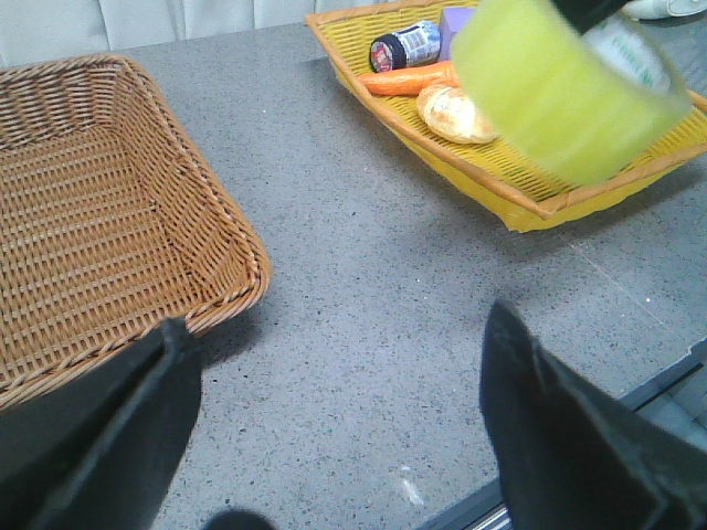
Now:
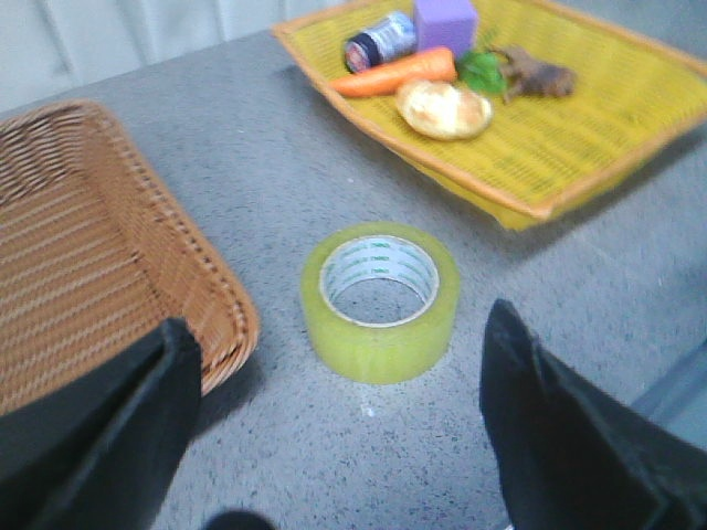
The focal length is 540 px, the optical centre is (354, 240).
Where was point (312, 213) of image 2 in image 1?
[325, 193]
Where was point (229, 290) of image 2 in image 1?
[246, 240]
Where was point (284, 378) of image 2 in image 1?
[283, 336]
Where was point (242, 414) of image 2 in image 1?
[240, 360]
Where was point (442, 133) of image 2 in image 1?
[458, 135]
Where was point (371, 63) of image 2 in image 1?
[396, 64]
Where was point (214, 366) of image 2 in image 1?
[226, 302]
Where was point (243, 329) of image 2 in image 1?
[256, 275]
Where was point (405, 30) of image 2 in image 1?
[431, 36]
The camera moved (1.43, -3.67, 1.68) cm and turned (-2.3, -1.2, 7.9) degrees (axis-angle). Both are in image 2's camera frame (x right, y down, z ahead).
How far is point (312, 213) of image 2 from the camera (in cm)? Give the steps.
Match in image 1: (325, 193)
Lens distortion: small
With the camera's turn undone = (325, 193) rotated by (2.3, 1.2, -7.9) degrees = (329, 175)
Parallax in y = 175 − 213 = -38 px
Pixels from centre = 175 − 240 = -65 px
Depth = (focal length × move down − pixels from centre × move ahead) ÷ parallax = (540 × (-3.67) − (-65) × 1.68) ÷ (-38) = (-1981.8 − (-109.2)) ÷ (-38) = -1872.6 ÷ (-38) = 49.3 cm
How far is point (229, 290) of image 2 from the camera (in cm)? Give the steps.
Match in image 1: (246, 240)
Lens distortion: small
With the camera's turn undone = (246, 240) rotated by (2.3, 1.2, -7.9) degrees = (257, 232)
Parallax in y = 232 − 290 = -58 px
Pixels from centre = 232 − 240 = -8 px
Depth = (focal length × move down − pixels from centre × move ahead) ÷ parallax = (540 × (-3.67) − (-8) × 1.68) ÷ (-58) = (-1981.8 − (-13.44)) ÷ (-58) = -1968.36 ÷ (-58) = 33.9 cm
